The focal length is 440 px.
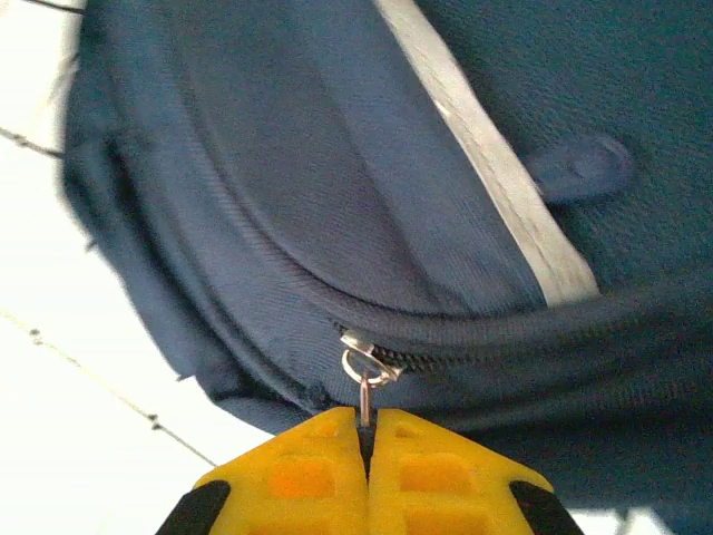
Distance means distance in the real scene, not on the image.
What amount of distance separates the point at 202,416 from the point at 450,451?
17.6cm

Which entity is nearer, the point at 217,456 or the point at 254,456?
the point at 254,456

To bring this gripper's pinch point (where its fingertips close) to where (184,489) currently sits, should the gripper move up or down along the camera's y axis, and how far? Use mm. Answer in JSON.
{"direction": "down", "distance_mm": 70}

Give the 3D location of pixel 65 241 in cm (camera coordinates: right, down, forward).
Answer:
(-17.8, -1.9, 26.6)

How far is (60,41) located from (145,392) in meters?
0.26

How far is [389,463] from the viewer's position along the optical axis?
6.8 centimetres

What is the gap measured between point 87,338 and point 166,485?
9.5 cm

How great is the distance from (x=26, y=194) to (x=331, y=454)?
0.31 metres

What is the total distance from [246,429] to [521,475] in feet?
0.55

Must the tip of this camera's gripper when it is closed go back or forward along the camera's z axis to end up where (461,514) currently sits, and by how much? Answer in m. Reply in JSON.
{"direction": "back", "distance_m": 0.035}

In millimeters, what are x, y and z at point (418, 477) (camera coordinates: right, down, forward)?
(10, 33, 71)

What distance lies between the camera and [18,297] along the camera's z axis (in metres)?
0.27

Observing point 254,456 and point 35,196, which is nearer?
point 254,456

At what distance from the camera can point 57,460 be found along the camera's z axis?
0.764 feet

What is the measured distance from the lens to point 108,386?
23.4cm

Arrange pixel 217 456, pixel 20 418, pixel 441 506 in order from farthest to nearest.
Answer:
pixel 20 418 > pixel 217 456 > pixel 441 506

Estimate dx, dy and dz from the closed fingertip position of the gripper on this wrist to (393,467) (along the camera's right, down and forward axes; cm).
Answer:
(0.4, -0.4, -2.5)

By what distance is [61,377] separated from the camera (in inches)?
9.63

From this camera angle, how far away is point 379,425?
0.08 metres

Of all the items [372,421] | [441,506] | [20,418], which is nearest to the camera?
[441,506]

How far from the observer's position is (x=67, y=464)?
23.1cm

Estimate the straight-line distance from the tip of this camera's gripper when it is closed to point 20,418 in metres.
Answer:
0.25

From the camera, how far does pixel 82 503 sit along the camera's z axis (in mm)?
223

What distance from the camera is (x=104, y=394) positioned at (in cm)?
23.4

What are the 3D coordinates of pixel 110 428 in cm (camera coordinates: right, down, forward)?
(-12.8, 8.2, 22.8)

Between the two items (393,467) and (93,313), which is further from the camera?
(93,313)

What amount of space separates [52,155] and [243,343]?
22.7cm
